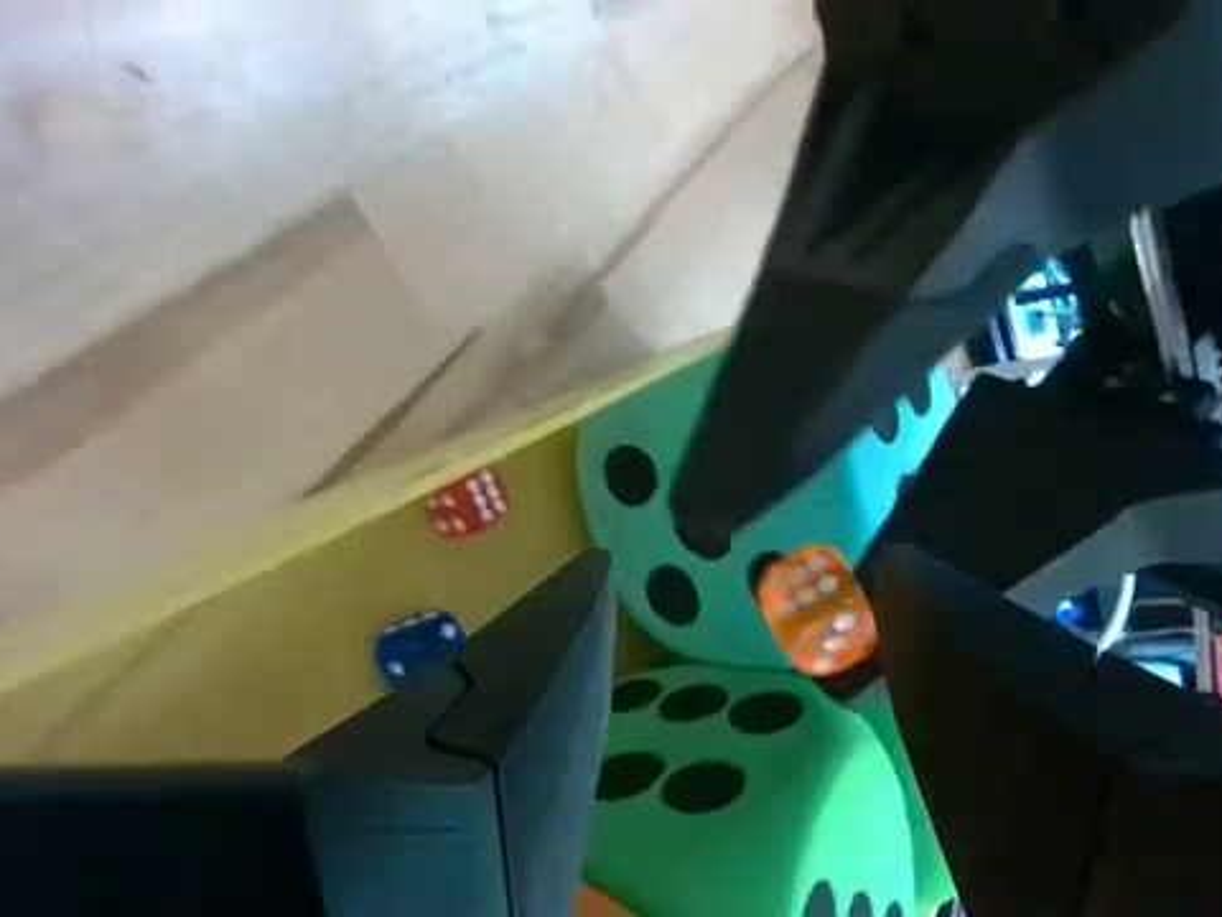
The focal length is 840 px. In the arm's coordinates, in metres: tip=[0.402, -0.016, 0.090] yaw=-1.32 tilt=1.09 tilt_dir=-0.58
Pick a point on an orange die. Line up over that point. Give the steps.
Orange die: at (810, 599)
Spot straight below the gripper: (321, 632)
Error right in the image ≈ 0.019 m
Error up in the image ≈ 0.002 m
Image right, in the arm's axes = (cos(yaw), sin(yaw)) = (cos(-1.32), sin(-1.32)) = (0.248, -0.969)
Image up, in the arm's axes = (-sin(yaw), cos(yaw)) = (0.969, 0.248)
Move = error right × image right + error up × image up = 0.019 × (0.248, -0.969) + 0.002 × (0.969, 0.248) = (0.007, -0.018) m
Goal = tip + move = (0.402, -0.016) + (0.007, -0.018) = (0.409, -0.034) m
Length of the move = √(0.007² + (-0.018)²) = 0.019 m
Lined up before the move (within 0.02 m)? 0.019 < 0.02, so yes
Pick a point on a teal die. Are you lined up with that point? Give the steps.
Teal die: at (686, 576)
Spot straight below the gripper: (321, 632)
Error right in the image ≈ 0.078 m
Error up in the image ≈ 0.018 m
Image right, in the arm's axes = (cos(yaw), sin(yaw)) = (cos(-1.32), sin(-1.32)) = (0.248, -0.969)
Image up, in the arm's axes = (-sin(yaw), cos(yaw)) = (0.969, 0.248)
Move = error right × image right + error up × image up = 0.078 × (0.248, -0.969) + 0.018 × (0.969, 0.248) = (0.037, -0.071) m
Goal = tip + move = (0.402, -0.016) + (0.037, -0.071) = (0.439, -0.087) m
Length of the move = √(0.037² + (-0.071)²) = 0.080 m
Lined up (within 0.02 m)? 0.080 ≥ 0.02, so no
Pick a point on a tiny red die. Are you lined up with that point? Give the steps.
Tiny red die: at (467, 508)
Spot straight below the gripper: (321, 632)
Error right in the image ≈ 0.030 m
Error up in the image ≈ 0.031 m
Image right, in the arm's axes = (cos(yaw), sin(yaw)) = (cos(-1.32), sin(-1.32)) = (0.248, -0.969)
Image up, in the arm's axes = (-sin(yaw), cos(yaw)) = (0.969, 0.248)
Move = error right × image right + error up × image up = 0.030 × (0.248, -0.969) + 0.031 × (0.969, 0.248) = (0.037, -0.021) m
Goal = tip + move = (0.402, -0.016) + (0.037, -0.021) = (0.439, -0.037) m
Length of the move = √(0.037² + (-0.021)²) = 0.043 m
Lined up (within 0.02 m)? 0.043 ≥ 0.02, so no
